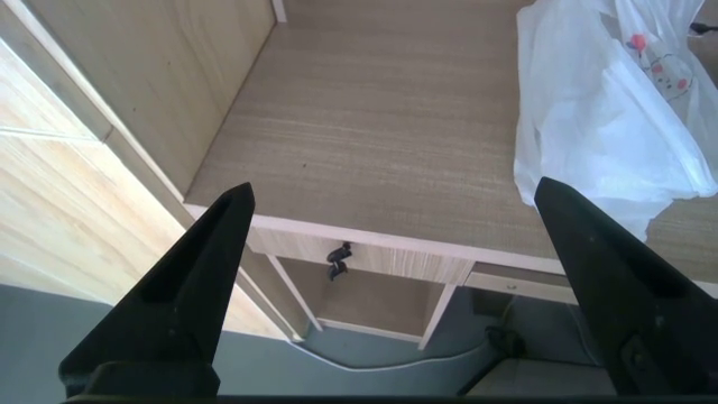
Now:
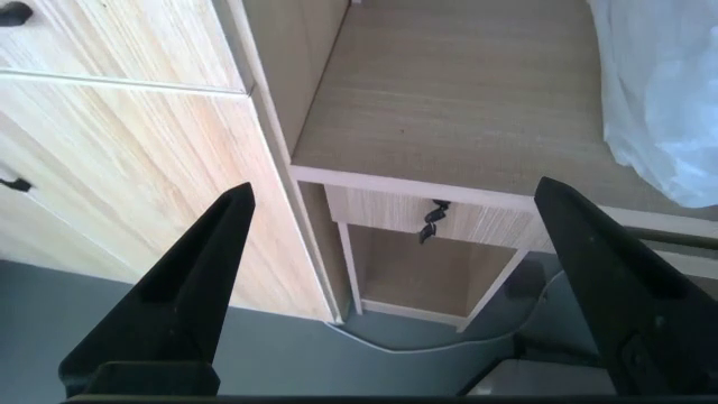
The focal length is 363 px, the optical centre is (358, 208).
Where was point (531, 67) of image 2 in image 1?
[452, 94]
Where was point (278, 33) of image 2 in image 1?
[143, 72]
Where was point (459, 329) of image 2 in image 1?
[420, 346]
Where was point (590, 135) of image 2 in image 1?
[502, 170]
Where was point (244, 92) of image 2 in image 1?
[95, 139]
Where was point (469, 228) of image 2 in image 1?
[386, 264]
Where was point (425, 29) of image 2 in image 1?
[350, 52]
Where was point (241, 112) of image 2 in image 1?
[104, 157]
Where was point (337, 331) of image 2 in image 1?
[296, 348]
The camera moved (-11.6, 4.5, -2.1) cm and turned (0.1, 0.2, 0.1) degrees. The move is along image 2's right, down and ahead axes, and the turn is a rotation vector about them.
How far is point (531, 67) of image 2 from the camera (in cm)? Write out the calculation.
Match in image 1: (452, 94)
Lens distortion: small
With the camera's turn undone = (452, 94) rotated by (-0.1, -0.2, -0.1) degrees = (450, 95)
Parallax in x = 450 − 531 = -81 px
Pixels from centre = 450 − 358 = 92 px
Depth = (focal length × move right − pixels from centre × move ahead) ÷ parallax = (363 × (-11.6) − 92 × (-2.1)) ÷ (-81) = (-4210.8 − (-193.2)) ÷ (-81) = -4017.6 ÷ (-81) = 49.6 cm
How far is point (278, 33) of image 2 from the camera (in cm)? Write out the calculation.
Match in image 1: (143, 72)
Lens distortion: small
With the camera's turn undone = (143, 72) rotated by (-0.1, -0.2, -0.1) degrees = (141, 73)
Parallax in x = 141 − 278 = -137 px
Pixels from centre = 141 − 358 = -217 px
Depth = (focal length × move right − pixels from centre × move ahead) ÷ parallax = (363 × (-11.6) − (-217) × (-2.1)) ÷ (-137) = (-4210.8 − 455.7) ÷ (-137) = -4666.5 ÷ (-137) = 34.1 cm
